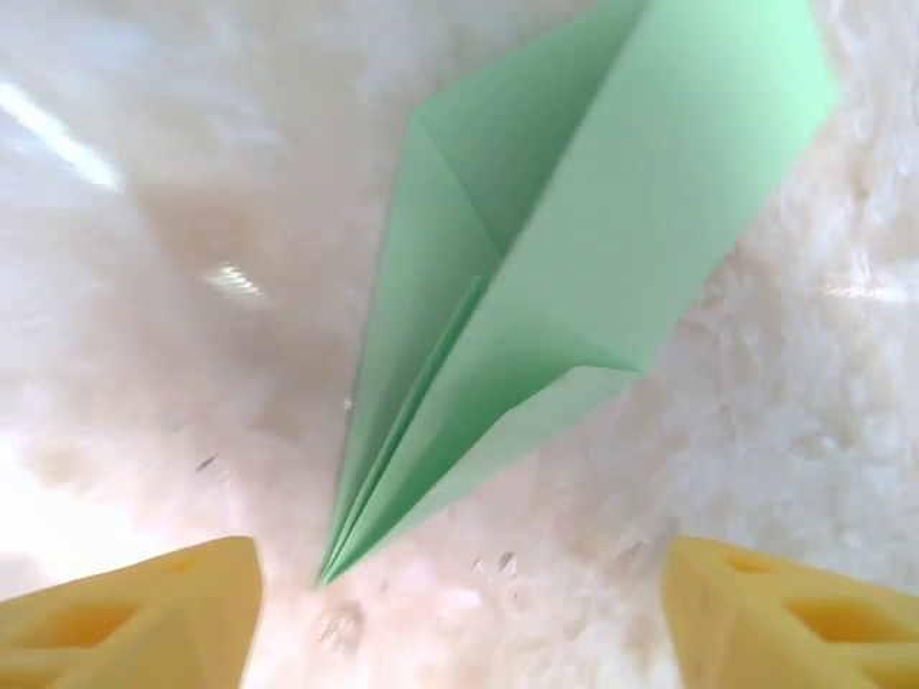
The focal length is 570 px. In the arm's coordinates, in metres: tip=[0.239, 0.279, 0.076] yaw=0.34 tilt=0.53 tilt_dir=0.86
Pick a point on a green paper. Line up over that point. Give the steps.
Green paper: at (579, 180)
Going straight down, the gripper lands at: (344, 436)
Gap right in the picture ≈ 0.075 m
Gap up in the picture ≈ 0.070 m
Picture right, in the arm's axes = (cos(yaw), sin(yaw)) = (cos(0.34), sin(0.34)) = (0.943, 0.333)
Picture up, in the arm's axes = (-sin(yaw), cos(yaw)) = (-0.333, 0.943)
Move = gap right × picture right + gap up × picture up = 0.075 × (0.943, 0.333) + 0.070 × (-0.333, 0.943) = (0.047, 0.091) m
Goal = tip + move = (0.239, 0.279) + (0.047, 0.091) = (0.286, 0.370) m
Distance to move = √(0.047² + 0.091²) = 0.102 m
Lined up before moving (within 0.02 m)? 0.102 ≥ 0.02, so no
